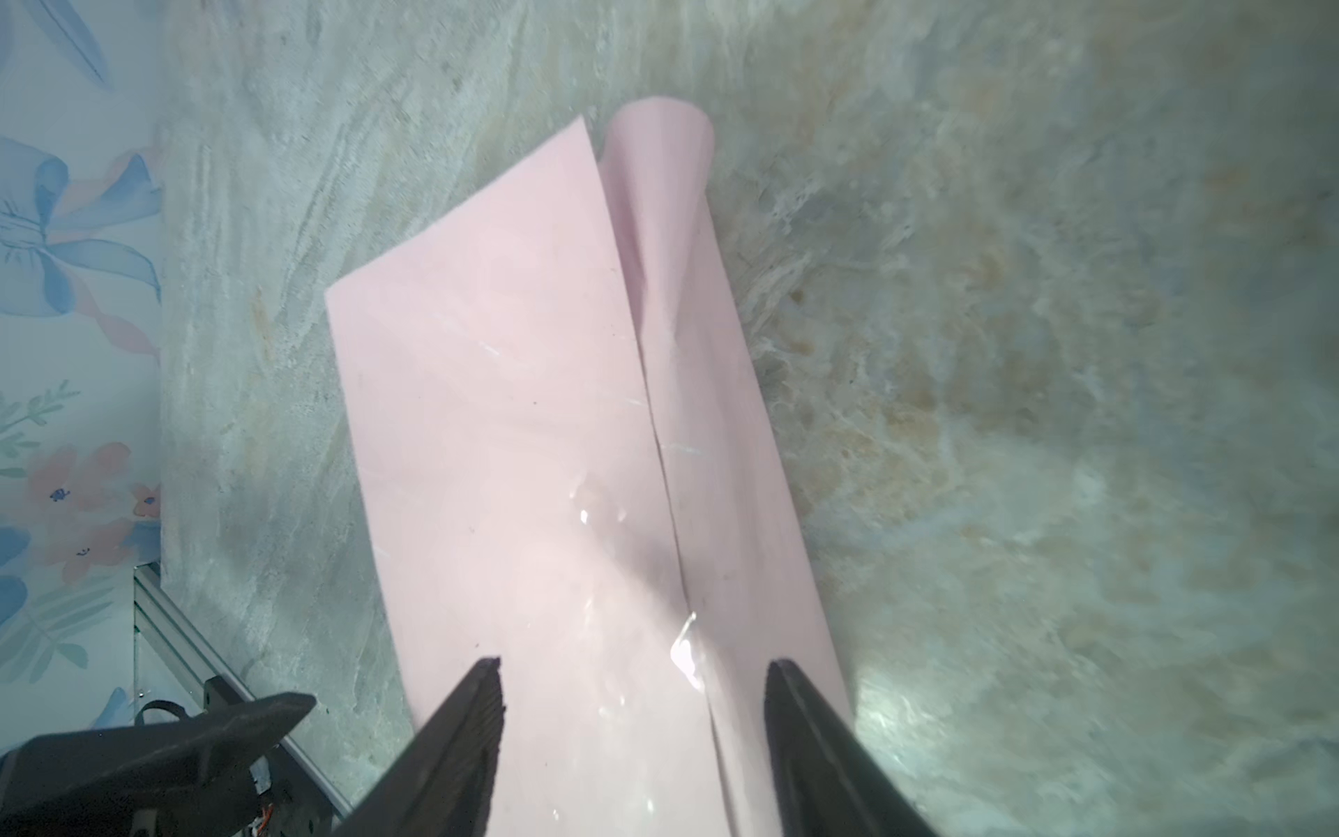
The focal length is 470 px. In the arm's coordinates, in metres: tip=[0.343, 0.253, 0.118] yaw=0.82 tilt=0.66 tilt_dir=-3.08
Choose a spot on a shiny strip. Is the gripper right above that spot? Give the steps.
Shiny strip: at (687, 649)
Where the gripper would land: (673, 639)
Error right in the image ≈ 0.004 m
Error up in the image ≈ -0.002 m
Image right, in the arm's axes = (cos(yaw), sin(yaw)) = (cos(0.82), sin(0.82)) = (0.682, 0.731)
Image up, in the arm's axes = (-sin(yaw), cos(yaw)) = (-0.731, 0.682)
Move = error right * image right + error up * image up = 0.004 * (0.682, 0.731) + (-0.002) * (-0.731, 0.682) = (0.004, 0.002) m
Goal = tip + move = (0.343, 0.253) + (0.004, 0.002) = (0.347, 0.255) m
Length of the move = sqrt(0.004^2 + 0.002^2) = 0.004 m
Lined up (within 0.02 m)? 0.004 < 0.02, so yes
